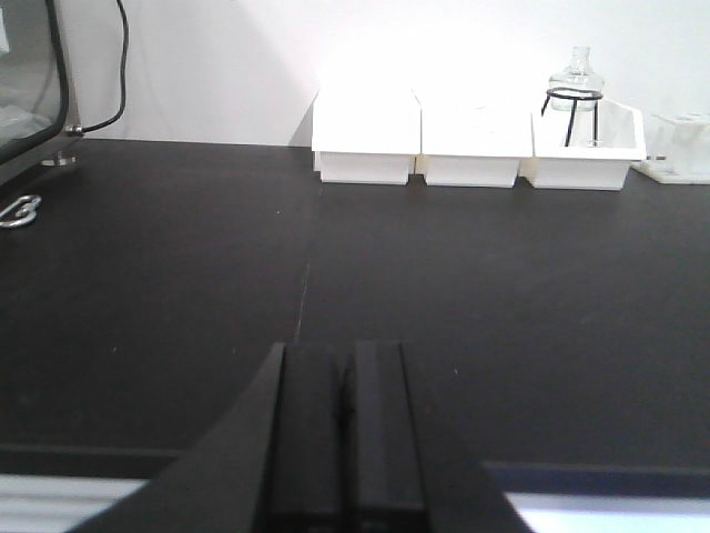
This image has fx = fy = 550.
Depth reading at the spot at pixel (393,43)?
Somewhere near 93.2 cm.

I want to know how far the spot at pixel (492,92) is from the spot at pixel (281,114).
37.4 cm

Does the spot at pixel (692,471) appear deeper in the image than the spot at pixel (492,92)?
No.

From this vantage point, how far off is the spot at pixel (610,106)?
Maybe 85.8 cm.

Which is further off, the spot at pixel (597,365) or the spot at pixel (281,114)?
The spot at pixel (281,114) is further away.

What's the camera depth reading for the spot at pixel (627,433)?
The depth is 35.4 cm.

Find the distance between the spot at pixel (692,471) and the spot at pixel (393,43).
Roughly 77.8 cm in a straight line.

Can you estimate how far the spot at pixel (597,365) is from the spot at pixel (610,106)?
About 58.1 cm, straight-line.

